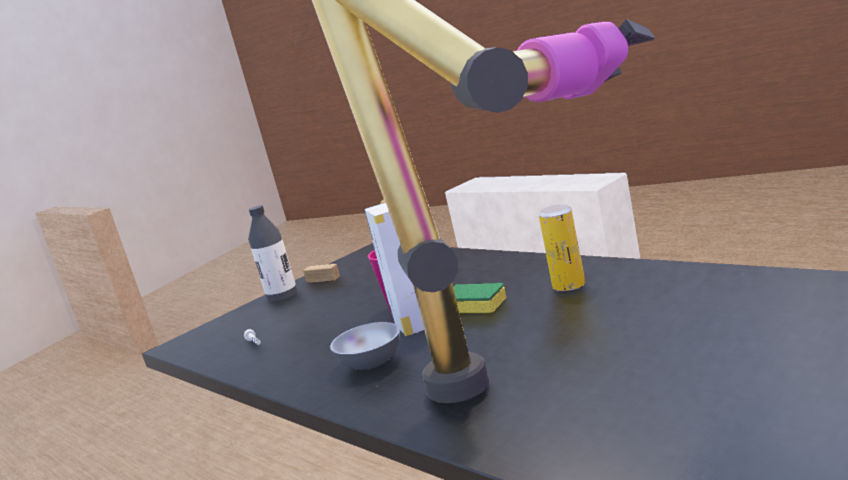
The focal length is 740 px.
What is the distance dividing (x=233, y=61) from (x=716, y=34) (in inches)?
142.21

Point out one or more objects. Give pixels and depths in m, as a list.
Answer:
- block [321,273]: 1.548 m
- can [561,248]: 1.165 m

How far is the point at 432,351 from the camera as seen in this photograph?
0.936 meters

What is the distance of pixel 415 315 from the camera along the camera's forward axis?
1169 mm

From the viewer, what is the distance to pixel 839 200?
3.699 m

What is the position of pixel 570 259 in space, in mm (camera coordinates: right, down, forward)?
(230, 31, 1170)

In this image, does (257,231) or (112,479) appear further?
(112,479)

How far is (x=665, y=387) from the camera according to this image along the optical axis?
851 millimetres

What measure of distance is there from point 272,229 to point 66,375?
9.744 ft

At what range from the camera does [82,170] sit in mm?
4738

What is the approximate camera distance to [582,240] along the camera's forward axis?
249.1 centimetres

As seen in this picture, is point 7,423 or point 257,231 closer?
point 257,231

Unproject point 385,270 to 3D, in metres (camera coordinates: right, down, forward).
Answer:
(-0.060, 0.048, 1.167)

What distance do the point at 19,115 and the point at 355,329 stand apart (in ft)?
13.389

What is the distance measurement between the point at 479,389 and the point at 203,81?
5226mm

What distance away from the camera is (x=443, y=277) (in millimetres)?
890

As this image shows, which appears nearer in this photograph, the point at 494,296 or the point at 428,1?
the point at 494,296

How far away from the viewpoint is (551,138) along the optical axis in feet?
16.354
